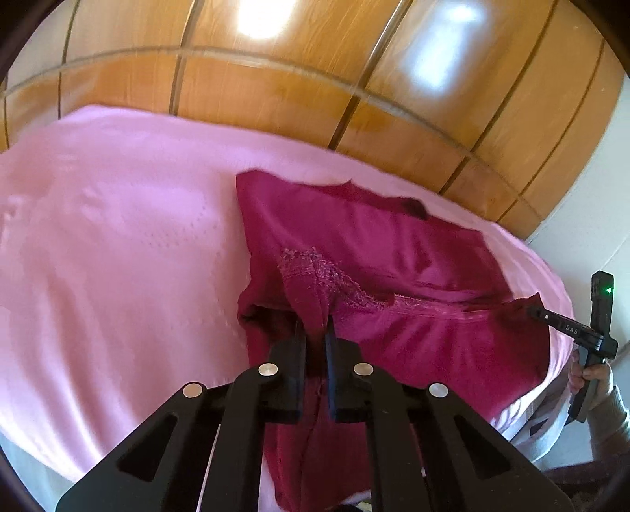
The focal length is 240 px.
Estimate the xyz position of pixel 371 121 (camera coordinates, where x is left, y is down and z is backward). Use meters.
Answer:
(-0.126, -0.312, -0.463)

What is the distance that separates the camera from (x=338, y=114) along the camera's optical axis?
0.45 metres

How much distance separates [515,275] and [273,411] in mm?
667

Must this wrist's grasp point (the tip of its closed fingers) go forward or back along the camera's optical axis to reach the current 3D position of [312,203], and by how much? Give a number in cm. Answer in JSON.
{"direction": "forward", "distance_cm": 11.2}

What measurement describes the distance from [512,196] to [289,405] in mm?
1037

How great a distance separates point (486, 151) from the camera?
1.746 ft

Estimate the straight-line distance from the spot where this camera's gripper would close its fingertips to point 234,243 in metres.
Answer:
0.11

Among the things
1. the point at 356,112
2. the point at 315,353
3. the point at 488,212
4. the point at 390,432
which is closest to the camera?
the point at 390,432

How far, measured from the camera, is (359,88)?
40.1 centimetres

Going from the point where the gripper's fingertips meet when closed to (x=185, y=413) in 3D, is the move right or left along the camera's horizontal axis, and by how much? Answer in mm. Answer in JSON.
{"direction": "left", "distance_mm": 37}

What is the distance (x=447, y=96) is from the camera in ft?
1.36

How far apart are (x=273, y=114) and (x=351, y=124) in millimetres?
171

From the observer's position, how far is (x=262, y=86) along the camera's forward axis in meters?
0.38

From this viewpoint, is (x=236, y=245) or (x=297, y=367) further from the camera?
(x=236, y=245)

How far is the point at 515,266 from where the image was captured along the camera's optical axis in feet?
1.72

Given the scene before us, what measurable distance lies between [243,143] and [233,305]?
0.30 m

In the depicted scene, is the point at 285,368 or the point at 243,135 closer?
the point at 285,368

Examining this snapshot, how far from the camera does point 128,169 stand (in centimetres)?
20.8

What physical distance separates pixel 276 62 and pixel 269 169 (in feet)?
0.82

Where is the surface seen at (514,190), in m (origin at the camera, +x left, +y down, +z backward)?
(-0.770, -0.276, -0.664)

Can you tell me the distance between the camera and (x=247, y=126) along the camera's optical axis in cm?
43.9

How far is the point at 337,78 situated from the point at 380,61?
4.08 inches

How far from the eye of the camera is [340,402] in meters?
0.06

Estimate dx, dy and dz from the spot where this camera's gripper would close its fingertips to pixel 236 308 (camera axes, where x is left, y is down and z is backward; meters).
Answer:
(0.056, -0.002, -0.033)

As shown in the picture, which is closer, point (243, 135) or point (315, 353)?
point (315, 353)

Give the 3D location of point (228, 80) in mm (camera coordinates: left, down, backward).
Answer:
(171, -356, -350)

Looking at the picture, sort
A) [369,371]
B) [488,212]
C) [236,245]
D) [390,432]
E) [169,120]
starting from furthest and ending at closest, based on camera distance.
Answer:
[488,212] > [169,120] > [236,245] > [369,371] > [390,432]
